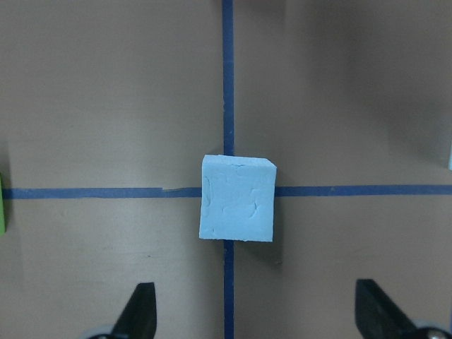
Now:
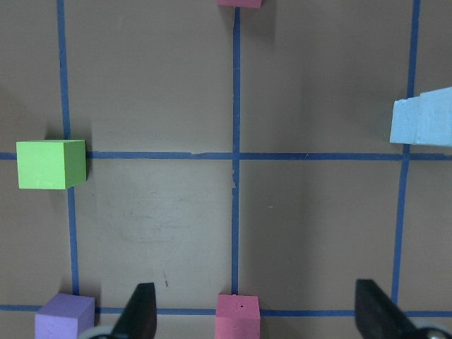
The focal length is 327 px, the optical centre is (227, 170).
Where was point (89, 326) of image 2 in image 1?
out of view
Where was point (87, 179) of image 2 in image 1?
[6, 230]
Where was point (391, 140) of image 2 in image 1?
[450, 167]
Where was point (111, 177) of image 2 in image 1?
[42, 226]
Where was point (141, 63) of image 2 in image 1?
[82, 54]
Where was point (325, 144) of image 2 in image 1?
[359, 173]
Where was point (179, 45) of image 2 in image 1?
[140, 26]
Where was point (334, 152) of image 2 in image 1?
[371, 185]
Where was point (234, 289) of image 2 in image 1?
out of view
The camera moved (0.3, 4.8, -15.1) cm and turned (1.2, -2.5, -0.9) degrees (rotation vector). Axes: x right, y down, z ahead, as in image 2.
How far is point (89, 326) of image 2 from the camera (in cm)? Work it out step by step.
Match in image 1: out of view, so can't triangulate
Depth ~ 47.7 cm
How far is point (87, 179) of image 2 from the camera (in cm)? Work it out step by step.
Match in image 1: (6, 230)
Lens distortion: small
With the camera's turn undone = (6, 230) rotated by (-1.2, 2.5, 0.9) degrees = (24, 232)
Disparity in x = 24 - 87 = -63 px
Pixels from centre = 24 - 227 = -203 px
Depth = (focal length * move right - pixels from centre * move ahead) / disparity = (327 * 0.3 - (-203) * (-15.1)) / (-63) = (98.1 - 3065.3) / (-63) = -2967.2 / (-63) = 47.1 cm
